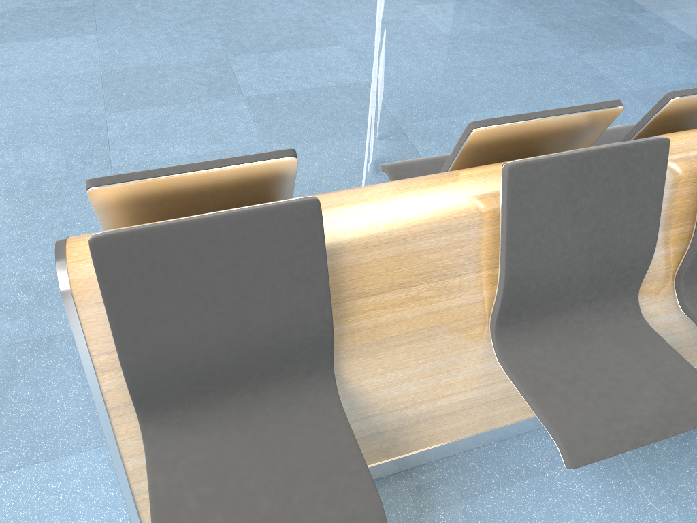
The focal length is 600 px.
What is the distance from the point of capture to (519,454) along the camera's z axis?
190cm

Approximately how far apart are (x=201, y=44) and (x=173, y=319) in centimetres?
295

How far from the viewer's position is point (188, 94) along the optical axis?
11.1 ft

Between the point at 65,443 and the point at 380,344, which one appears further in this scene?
the point at 65,443

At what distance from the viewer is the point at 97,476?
178 cm

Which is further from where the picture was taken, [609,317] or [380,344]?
[609,317]

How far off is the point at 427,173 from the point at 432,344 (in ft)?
2.62

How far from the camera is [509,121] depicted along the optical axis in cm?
162

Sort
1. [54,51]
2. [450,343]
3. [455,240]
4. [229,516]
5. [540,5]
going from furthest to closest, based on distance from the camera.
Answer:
[540,5] → [54,51] → [450,343] → [455,240] → [229,516]

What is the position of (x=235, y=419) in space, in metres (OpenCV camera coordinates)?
(-0.28, 0.39, 1.50)

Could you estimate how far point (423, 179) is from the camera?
5.22ft

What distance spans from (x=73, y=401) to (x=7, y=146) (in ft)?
5.29

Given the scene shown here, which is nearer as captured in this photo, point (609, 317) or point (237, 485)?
point (237, 485)

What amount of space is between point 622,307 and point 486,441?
587mm

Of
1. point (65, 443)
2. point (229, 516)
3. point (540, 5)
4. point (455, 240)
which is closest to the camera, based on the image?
point (229, 516)

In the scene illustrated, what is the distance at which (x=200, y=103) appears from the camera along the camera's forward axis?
10.8ft

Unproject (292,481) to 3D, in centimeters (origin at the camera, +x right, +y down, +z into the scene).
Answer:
(-13, 50, 138)

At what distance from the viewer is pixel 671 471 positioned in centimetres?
188

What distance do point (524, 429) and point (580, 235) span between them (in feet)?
2.29

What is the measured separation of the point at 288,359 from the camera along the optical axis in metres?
1.49

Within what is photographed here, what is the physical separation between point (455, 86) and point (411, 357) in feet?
7.72

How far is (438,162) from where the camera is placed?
230 cm

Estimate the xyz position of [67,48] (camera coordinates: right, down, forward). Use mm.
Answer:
(-1724, -1307, 3698)
